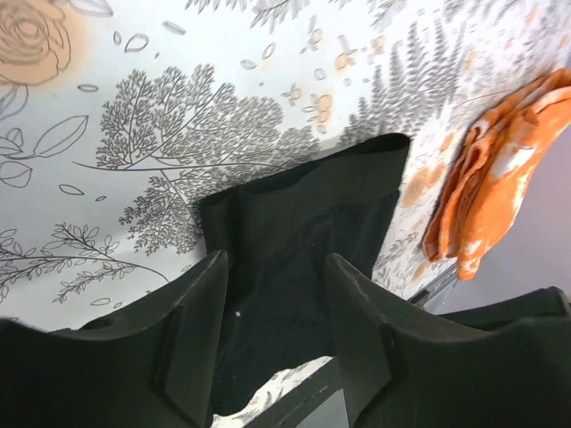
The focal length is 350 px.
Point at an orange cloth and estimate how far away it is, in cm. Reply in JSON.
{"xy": [506, 144], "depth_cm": 35.8}
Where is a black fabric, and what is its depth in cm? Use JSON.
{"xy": [278, 223], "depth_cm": 20.1}
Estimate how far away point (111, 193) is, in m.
0.14
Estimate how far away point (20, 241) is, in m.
0.12
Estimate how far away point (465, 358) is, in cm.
4.4
